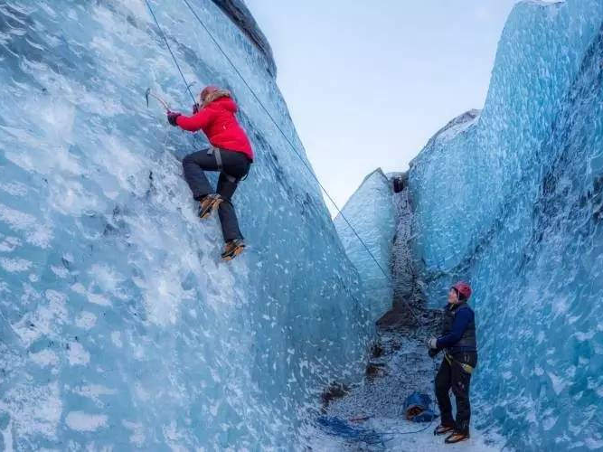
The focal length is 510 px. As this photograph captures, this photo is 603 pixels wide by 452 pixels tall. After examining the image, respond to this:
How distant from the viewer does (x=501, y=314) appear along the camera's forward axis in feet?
20.7

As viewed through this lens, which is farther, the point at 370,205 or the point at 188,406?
the point at 370,205

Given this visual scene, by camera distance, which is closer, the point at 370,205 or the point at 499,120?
the point at 499,120

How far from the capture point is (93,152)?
383cm

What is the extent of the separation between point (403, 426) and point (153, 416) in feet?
10.4

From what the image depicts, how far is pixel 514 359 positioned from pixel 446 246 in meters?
5.81

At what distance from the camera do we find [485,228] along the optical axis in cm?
901

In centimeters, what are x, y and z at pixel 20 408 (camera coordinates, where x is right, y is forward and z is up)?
(-149, 257, -97)

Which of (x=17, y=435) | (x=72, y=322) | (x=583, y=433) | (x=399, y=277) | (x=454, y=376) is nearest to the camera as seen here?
(x=17, y=435)

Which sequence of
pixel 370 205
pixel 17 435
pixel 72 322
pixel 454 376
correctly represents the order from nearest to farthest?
1. pixel 17 435
2. pixel 72 322
3. pixel 454 376
4. pixel 370 205

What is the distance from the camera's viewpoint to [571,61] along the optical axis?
6.48m

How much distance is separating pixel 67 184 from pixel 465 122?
1318 centimetres

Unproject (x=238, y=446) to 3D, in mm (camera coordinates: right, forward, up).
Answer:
(-490, 3873, -1695)

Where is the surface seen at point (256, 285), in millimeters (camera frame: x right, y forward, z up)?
(-467, 5163, -606)

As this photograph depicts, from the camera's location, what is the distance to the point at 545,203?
245 inches

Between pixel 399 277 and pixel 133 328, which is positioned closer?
pixel 133 328

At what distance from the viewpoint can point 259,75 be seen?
8.88 meters

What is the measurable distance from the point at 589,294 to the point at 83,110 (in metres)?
4.49

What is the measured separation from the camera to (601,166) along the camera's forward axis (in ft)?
16.4

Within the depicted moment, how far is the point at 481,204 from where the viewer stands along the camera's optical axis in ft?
32.4

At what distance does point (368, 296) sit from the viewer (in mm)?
10732

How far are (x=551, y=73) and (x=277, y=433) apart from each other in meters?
6.02

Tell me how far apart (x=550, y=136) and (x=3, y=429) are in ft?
22.1
